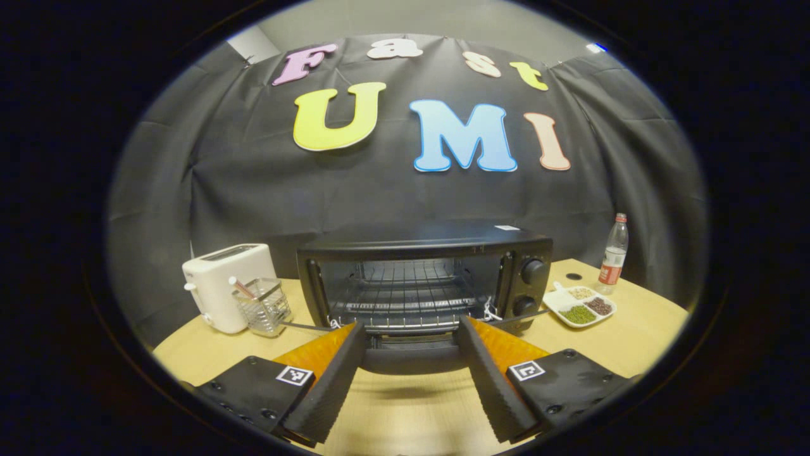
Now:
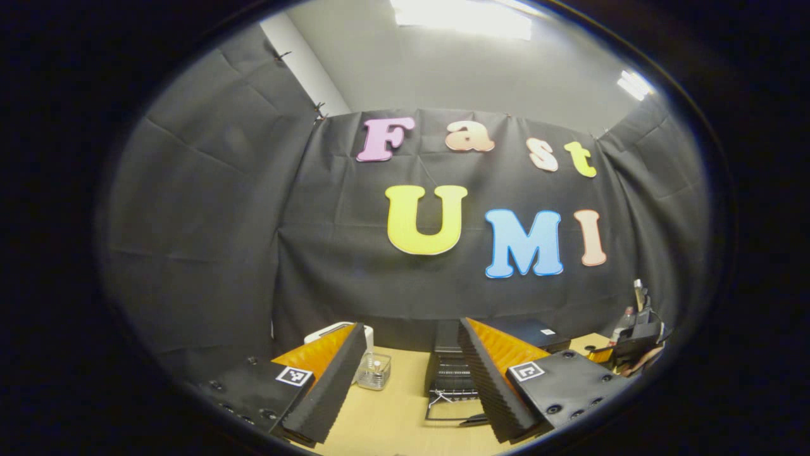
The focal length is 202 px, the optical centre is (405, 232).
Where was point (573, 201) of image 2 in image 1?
[522, 105]
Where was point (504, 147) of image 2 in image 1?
[435, 55]
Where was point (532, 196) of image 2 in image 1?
[469, 93]
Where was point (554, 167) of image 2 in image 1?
[496, 74]
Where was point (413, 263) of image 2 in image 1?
[323, 162]
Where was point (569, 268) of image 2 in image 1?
[525, 168]
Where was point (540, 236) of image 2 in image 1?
[481, 127]
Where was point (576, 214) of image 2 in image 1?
[526, 115]
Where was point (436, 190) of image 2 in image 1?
[350, 88]
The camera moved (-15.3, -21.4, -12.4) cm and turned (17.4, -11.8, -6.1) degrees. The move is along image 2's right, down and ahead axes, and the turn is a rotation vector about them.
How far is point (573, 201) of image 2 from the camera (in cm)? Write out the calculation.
Same point in image 1: (522, 105)
Lens distortion: too large to triangulate
Estimated depth: about 75.6 cm
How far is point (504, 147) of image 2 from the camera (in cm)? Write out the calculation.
Same point in image 1: (435, 55)
Lens distortion: too large to triangulate
Estimated depth: about 89.3 cm
